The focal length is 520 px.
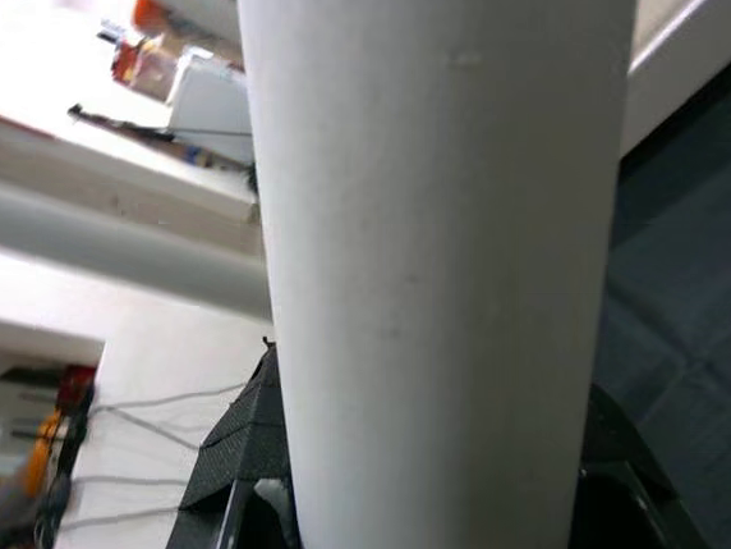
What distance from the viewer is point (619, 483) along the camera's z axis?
6.1cm

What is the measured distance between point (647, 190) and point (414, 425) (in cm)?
22.7

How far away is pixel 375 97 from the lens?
0.146ft

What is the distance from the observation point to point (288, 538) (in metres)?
0.061

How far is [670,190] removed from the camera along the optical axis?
0.737 feet

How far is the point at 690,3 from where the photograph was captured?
208mm

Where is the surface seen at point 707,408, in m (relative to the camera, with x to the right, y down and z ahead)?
(0.123, 0.048, 0.185)

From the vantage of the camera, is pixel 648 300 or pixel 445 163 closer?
pixel 445 163

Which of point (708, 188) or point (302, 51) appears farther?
point (708, 188)

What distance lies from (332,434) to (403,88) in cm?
3.4

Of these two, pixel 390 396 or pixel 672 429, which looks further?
pixel 672 429

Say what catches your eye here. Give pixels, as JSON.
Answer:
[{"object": "table leg", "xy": [441, 271]}]

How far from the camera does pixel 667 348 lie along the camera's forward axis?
0.668ft

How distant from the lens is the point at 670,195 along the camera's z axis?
8.80 inches

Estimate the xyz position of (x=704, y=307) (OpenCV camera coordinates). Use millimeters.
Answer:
(129, 13, 196)

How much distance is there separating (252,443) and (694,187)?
22.0 centimetres

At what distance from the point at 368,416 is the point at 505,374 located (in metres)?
0.014

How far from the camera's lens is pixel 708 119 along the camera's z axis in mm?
218
